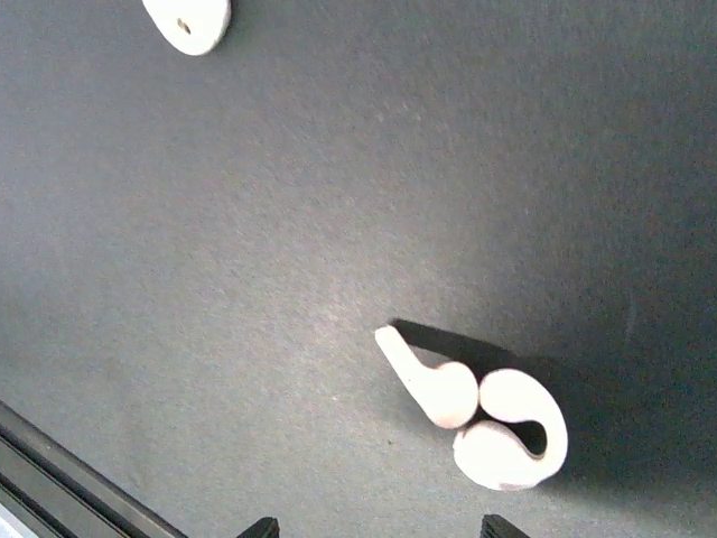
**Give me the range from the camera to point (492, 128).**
0.11 meters from the camera.

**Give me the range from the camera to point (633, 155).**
0.10 meters from the camera.

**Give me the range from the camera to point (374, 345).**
0.14 meters from the camera.

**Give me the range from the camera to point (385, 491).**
0.14 meters from the camera.

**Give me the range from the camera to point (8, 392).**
0.24 meters from the camera.

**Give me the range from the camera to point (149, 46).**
0.16 meters from the camera.

